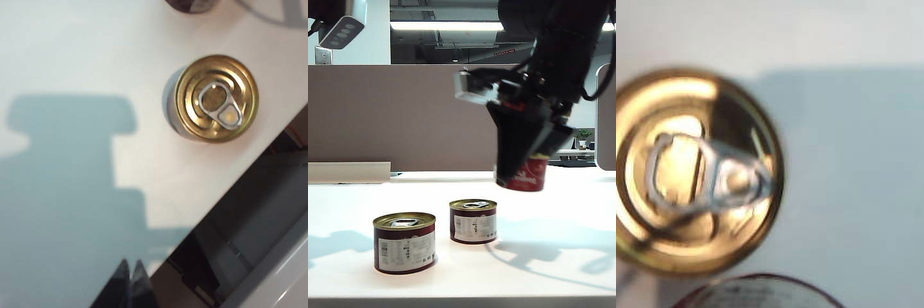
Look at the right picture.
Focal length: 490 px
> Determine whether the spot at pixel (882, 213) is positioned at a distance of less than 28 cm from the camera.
yes
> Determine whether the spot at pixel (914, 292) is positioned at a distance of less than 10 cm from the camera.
no
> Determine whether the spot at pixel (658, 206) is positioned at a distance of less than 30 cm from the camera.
yes
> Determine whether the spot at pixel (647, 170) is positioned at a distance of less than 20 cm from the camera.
yes
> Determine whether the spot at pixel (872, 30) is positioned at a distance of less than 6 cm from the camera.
no
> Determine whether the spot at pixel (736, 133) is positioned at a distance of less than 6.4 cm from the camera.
no
